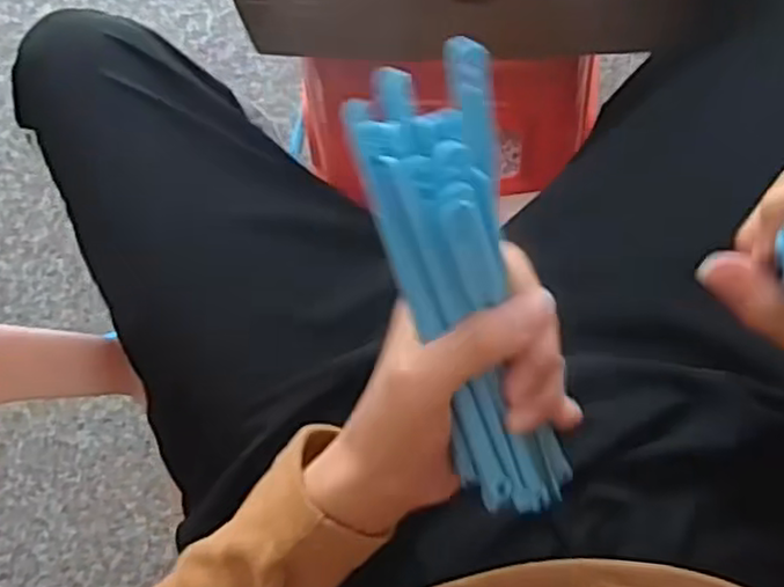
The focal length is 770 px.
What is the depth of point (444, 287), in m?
0.261
